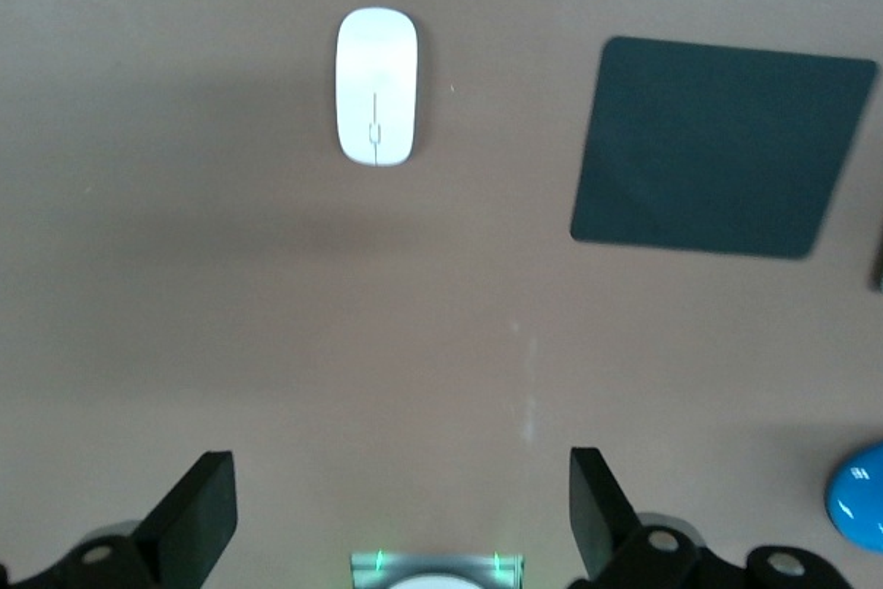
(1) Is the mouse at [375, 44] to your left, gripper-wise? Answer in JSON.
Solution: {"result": true}
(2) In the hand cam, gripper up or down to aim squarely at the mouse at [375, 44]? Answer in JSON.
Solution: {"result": "up"}
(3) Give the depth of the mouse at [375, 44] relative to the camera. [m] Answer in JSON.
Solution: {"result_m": 0.404}
